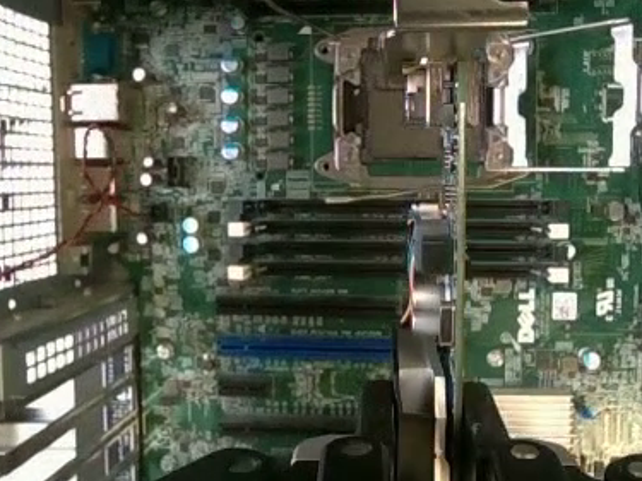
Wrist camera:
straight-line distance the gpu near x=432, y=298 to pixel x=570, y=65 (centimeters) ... 20.1
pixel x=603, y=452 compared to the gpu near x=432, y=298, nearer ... gpu near x=432, y=298
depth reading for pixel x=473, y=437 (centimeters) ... 12.1
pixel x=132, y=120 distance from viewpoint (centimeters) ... 33.2
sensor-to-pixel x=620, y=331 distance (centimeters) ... 30.8
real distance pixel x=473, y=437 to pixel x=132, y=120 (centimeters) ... 25.9
